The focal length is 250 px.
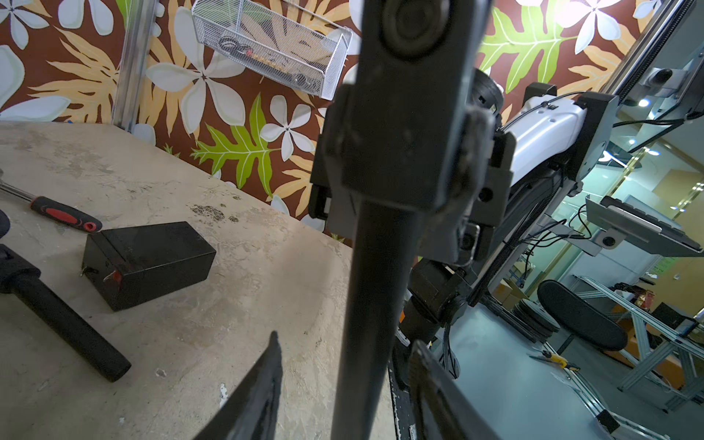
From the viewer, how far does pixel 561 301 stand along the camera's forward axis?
1.18 metres

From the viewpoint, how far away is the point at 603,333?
3.603 ft

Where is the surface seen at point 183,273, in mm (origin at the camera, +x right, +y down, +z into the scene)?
(-196, 63, 291)

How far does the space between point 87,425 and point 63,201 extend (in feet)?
0.96

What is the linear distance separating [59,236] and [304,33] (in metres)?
0.55

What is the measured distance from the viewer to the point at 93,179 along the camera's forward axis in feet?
1.28

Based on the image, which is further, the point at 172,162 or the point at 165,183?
the point at 172,162

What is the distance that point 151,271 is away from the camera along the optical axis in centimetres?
25.3

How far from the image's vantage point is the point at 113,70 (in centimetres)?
57.3

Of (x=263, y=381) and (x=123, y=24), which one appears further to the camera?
(x=123, y=24)

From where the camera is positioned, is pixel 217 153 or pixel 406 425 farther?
pixel 217 153

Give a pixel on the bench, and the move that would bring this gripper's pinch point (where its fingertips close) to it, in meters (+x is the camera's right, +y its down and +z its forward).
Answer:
(153, 172), offset (-0.394, -0.133, 0.397)

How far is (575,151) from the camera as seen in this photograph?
0.30m

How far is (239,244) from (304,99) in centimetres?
37.2

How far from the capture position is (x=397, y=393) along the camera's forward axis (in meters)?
0.33

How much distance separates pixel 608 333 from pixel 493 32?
1327mm

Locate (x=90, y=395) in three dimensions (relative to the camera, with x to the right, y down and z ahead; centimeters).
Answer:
(-19.9, 12.9, 18.9)

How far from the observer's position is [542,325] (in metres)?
0.73
